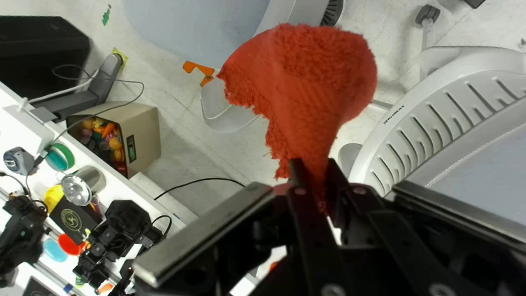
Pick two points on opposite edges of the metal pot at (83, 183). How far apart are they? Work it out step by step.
Actual size ≈ 8.1 cm
Edges: (71, 174), (93, 195)
Apparent size = √((93 - 71)² + (195 - 174)²) = 30 px
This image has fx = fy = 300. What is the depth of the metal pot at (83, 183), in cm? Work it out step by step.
Distance = focal length · actual size / apparent size = 300 · 8.1 / 30 = 81.0 cm
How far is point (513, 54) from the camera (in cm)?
52.9
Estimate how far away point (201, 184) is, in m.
1.61
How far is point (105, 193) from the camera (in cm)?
89.9
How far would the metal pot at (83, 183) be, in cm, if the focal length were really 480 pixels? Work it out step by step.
Distance = focal length · actual size / apparent size = 480 · 8.1 / 30 = 129.6 cm
